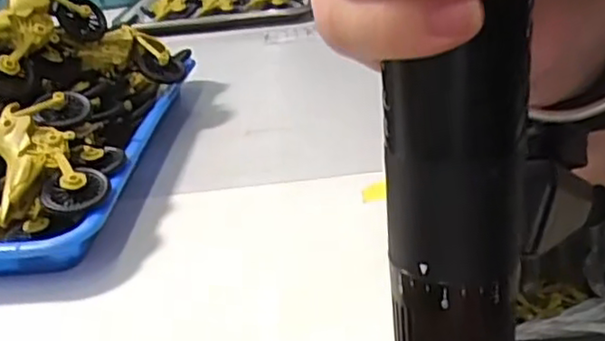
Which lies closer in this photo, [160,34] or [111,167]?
[111,167]

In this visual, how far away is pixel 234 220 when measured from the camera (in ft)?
1.35

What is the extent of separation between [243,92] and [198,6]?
0.26m

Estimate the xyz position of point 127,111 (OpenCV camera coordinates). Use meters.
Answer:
(-0.130, -0.044, 0.503)

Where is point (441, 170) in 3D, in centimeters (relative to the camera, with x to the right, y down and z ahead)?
(3.3, 0.0, 15.8)

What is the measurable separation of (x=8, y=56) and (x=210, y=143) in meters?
0.15

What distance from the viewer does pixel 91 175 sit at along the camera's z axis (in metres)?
0.39

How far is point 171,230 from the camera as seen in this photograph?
406 mm

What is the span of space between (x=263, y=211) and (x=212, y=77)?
276mm

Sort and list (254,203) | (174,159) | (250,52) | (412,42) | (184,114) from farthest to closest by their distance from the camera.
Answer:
1. (250,52)
2. (184,114)
3. (174,159)
4. (254,203)
5. (412,42)

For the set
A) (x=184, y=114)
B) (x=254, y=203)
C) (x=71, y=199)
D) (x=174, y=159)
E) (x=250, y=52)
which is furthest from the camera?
(x=250, y=52)

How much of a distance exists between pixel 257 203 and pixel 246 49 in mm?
371

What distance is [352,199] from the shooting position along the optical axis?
0.42 meters

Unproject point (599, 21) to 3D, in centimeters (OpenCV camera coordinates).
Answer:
(8.4, -4.2, 19.1)

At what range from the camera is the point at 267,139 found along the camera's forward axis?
0.51m

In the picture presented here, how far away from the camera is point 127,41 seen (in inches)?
20.56

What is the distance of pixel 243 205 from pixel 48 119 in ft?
0.45

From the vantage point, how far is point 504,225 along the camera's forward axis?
0.16 metres

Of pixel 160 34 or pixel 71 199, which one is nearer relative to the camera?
pixel 71 199

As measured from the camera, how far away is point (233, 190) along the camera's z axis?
1.435 ft

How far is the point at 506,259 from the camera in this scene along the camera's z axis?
0.17 m

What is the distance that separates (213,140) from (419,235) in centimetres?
36.6

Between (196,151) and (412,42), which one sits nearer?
(412,42)
